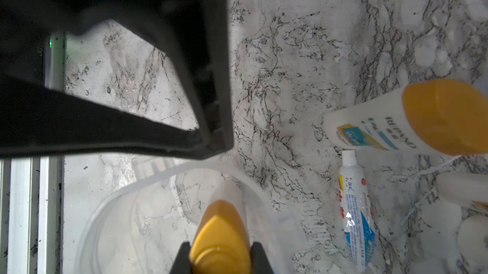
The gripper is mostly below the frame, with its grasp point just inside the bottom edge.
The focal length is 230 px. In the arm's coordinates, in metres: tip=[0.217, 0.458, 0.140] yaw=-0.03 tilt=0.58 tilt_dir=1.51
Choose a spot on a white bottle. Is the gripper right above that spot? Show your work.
White bottle: pixel (219, 269)
Where the gripper would land: (223, 257)
Offset right in the picture ≈ -0.002 m
Offset up in the picture ≈ 0.003 m
Picture right, in the arm's axes = (cos(yaw), sin(yaw)) = (cos(-0.03), sin(-0.03)) = (1.000, -0.030)
Picture up, in the arm's axes = (-sin(yaw), cos(yaw)) = (0.030, 1.000)
Move = offset right · picture right + offset up · picture up = -0.002 · (1.000, -0.030) + 0.003 · (0.030, 1.000) = (-0.002, 0.003) m
Target = tip + move = (0.217, 0.458) + (-0.002, 0.003) = (0.215, 0.461) m
Length of the move = √((-0.002)² + 0.003²) = 0.004 m
Lined up (within 0.02 m)? 0.004 < 0.02, so yes
